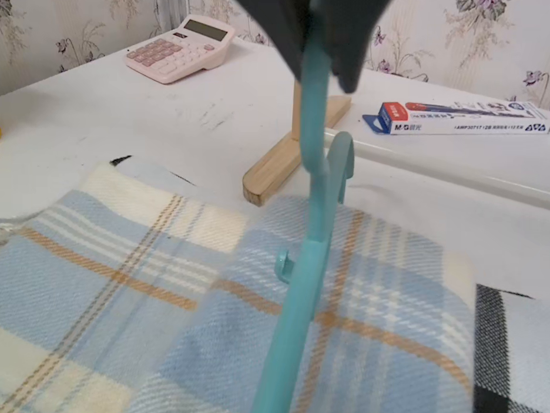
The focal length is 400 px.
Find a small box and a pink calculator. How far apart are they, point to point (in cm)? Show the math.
Small box: pixel (463, 117), depth: about 44.5 cm
Pink calculator: pixel (189, 48), depth: about 59.7 cm
Gap in the image plane: about 36.3 cm
Depth gap = 59.7 - 44.5 = 15.2 cm
Distance = sqrt(gap in the image plane^2 + depth gap^2) = sqrt(36.3^2 + 15.2^2) = 39.4 cm
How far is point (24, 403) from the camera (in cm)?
19.6
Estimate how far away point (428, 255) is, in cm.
24.0
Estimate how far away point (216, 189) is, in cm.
37.6
